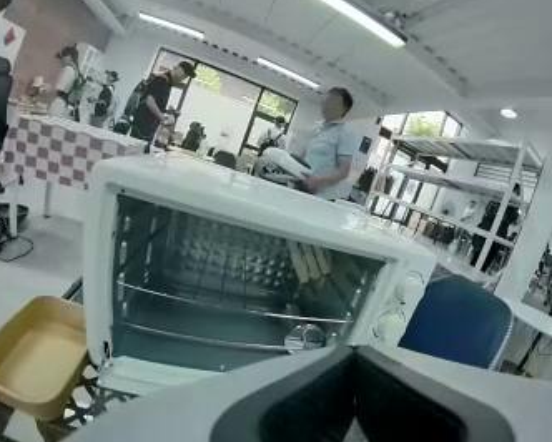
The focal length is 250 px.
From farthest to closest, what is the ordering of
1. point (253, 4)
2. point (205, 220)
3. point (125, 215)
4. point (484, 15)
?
point (253, 4)
point (484, 15)
point (205, 220)
point (125, 215)

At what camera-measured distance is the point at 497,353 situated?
43.1cm

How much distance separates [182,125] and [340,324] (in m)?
5.253

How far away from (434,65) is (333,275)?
11.138 ft

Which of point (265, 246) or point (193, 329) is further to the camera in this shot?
point (265, 246)

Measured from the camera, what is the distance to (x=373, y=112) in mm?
4450

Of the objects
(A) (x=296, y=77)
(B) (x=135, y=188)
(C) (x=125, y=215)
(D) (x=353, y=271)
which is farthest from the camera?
(A) (x=296, y=77)

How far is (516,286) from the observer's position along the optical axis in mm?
1630

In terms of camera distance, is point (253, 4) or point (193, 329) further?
point (253, 4)

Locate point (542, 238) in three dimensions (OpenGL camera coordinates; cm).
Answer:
(243.1, -17.1, -147.1)

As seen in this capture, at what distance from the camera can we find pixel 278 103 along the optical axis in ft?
15.752

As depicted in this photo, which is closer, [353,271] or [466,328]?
[353,271]

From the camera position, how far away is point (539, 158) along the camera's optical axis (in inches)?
56.97

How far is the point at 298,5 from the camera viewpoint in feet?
8.757

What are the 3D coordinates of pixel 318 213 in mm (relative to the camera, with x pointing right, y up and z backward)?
(55, 10, -328)

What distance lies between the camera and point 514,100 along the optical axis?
1.911 m

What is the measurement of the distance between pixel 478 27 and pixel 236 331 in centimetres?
308.0

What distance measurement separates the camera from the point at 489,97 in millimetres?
2198

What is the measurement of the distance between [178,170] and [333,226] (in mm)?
195

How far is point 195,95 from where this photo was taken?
468.4cm

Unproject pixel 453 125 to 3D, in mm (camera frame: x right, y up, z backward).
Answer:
(3215, 1869, -3729)

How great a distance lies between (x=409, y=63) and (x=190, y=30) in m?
3.620

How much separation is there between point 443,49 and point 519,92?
1074 mm
